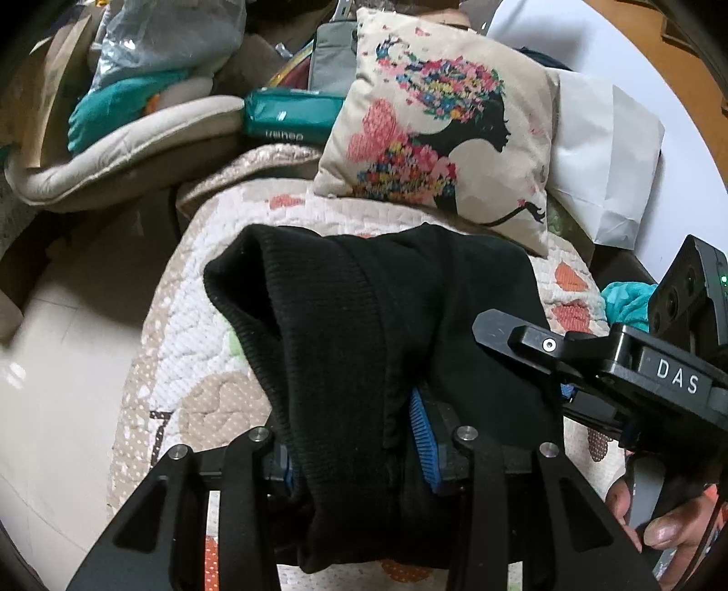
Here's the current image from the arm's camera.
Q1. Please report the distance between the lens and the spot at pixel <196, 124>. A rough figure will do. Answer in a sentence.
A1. In camera coordinates, the spot at pixel <196, 124> has a depth of 27 cm.

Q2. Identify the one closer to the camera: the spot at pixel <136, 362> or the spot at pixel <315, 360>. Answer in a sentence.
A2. For the spot at pixel <136, 362> versus the spot at pixel <315, 360>, closer to the camera is the spot at pixel <315, 360>.

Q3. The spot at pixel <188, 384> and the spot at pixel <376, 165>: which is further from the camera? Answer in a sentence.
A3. Seen from the camera, of the spot at pixel <188, 384> and the spot at pixel <376, 165> the further one is the spot at pixel <376, 165>.

